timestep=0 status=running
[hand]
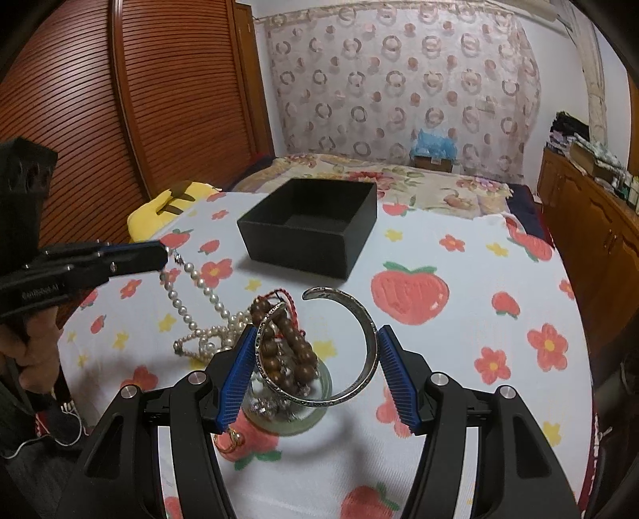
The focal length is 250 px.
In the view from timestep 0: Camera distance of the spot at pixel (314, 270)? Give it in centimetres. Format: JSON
{"result_cm": 26.0}
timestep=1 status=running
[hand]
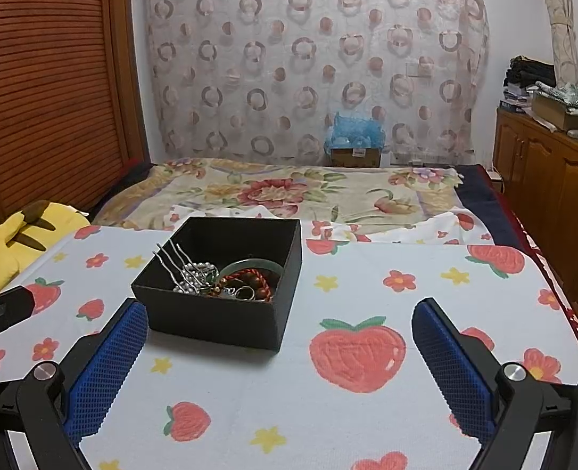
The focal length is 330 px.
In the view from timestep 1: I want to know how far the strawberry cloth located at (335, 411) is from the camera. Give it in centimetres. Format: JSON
{"result_cm": 21.0}
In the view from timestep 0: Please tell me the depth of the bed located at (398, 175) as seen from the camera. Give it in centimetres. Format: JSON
{"result_cm": 116.3}
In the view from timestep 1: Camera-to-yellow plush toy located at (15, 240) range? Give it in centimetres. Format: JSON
{"result_cm": 56.9}
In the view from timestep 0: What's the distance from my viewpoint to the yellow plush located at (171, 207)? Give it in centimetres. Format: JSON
{"result_cm": 67.8}
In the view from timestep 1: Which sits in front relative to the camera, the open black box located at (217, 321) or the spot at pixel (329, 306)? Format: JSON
{"result": "open black box located at (217, 321)"}
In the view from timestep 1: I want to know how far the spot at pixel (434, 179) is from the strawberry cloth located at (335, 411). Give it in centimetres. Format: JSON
{"result_cm": 125.6}
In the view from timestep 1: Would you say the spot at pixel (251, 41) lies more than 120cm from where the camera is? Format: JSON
{"result": true}
